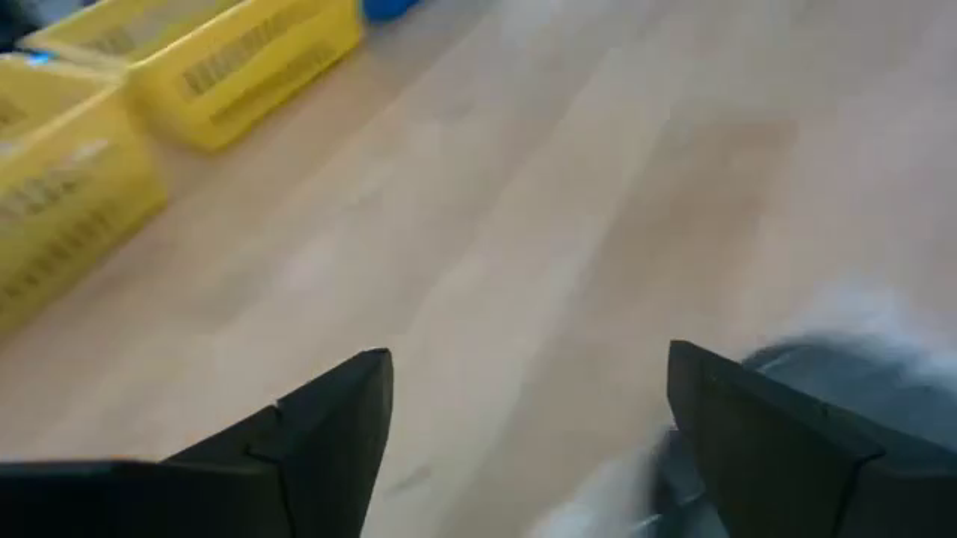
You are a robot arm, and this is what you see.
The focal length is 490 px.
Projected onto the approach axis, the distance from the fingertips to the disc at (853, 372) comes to 0.017 meters.
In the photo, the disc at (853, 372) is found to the right of the gripper.
